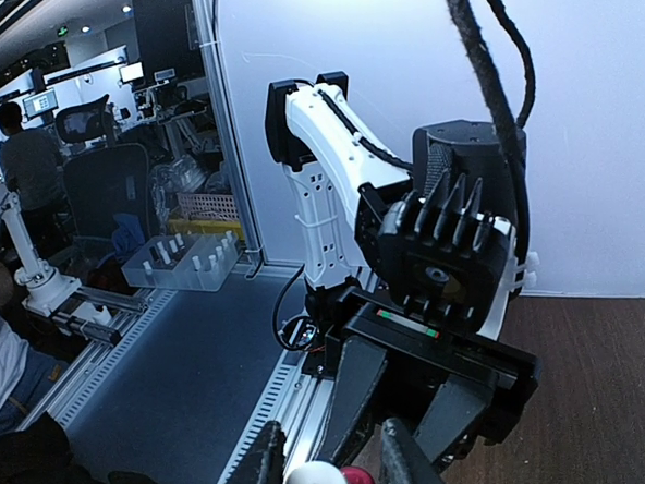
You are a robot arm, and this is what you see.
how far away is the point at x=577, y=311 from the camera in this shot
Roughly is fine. The camera sees the point at x=577, y=311 at a depth of 61 centimeters.
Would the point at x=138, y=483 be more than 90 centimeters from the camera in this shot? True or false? false
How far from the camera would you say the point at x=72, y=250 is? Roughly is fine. The camera sees the point at x=72, y=250 at a depth of 138 centimeters.
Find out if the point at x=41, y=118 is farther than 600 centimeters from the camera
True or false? false
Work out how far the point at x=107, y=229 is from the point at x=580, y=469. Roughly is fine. Taking depth into account, the point at x=107, y=229 and the point at x=580, y=469 are 163 centimeters apart.
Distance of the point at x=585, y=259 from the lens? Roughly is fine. Along the camera's viewing axis, the point at x=585, y=259 is 64 centimeters out.
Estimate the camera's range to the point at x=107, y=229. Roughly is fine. The z-distance from the camera to the point at x=107, y=229 is 135 centimeters.
